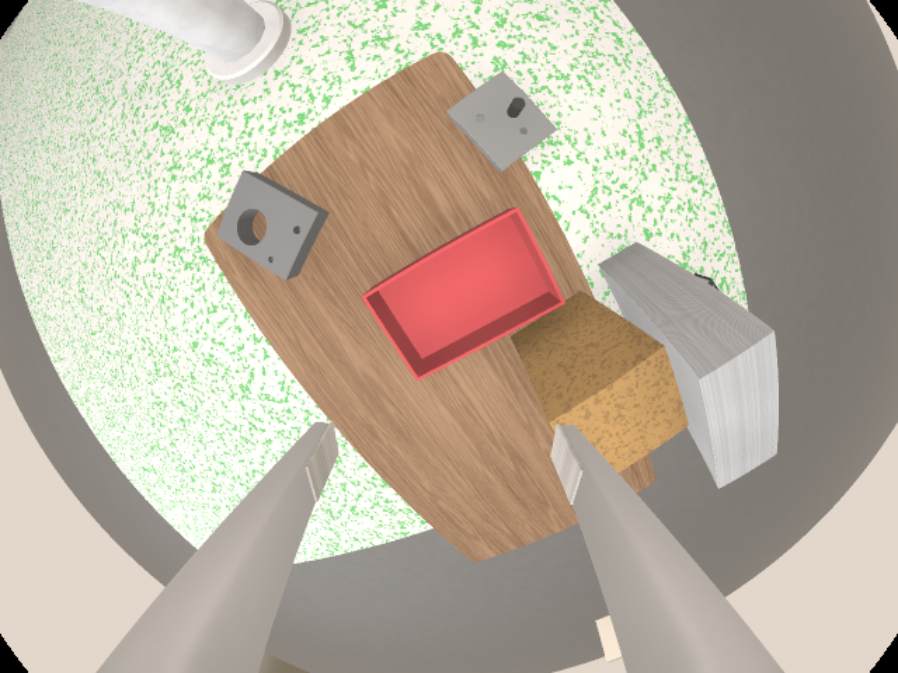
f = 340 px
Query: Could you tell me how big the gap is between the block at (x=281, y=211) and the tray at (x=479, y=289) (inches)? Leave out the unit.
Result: 2.5
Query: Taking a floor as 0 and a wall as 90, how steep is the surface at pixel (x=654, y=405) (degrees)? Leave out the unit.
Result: 0
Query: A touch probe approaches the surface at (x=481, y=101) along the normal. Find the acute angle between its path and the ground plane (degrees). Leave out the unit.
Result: 90
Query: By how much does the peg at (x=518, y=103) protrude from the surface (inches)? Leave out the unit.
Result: 0.9
